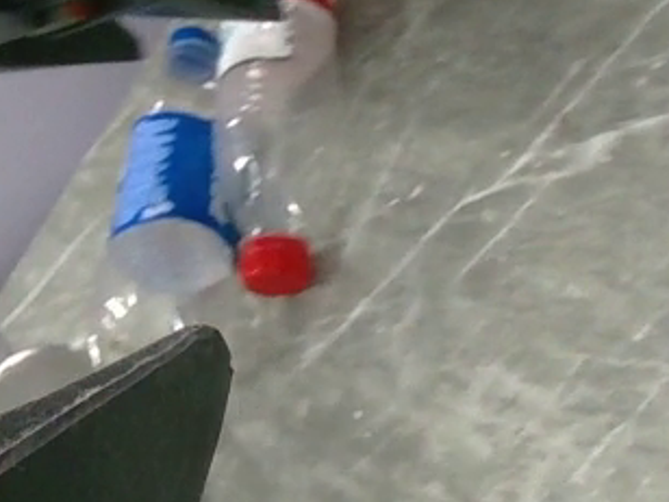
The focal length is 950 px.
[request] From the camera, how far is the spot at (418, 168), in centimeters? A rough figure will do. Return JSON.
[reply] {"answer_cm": 43}
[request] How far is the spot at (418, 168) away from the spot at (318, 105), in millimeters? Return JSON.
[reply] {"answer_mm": 98}
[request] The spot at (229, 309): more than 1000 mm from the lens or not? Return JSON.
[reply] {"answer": false}
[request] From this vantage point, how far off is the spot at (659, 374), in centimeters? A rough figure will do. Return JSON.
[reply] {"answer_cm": 31}
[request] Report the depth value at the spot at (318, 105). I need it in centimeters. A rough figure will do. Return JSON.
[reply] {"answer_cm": 51}
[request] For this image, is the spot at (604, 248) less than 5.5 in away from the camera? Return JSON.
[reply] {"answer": false}
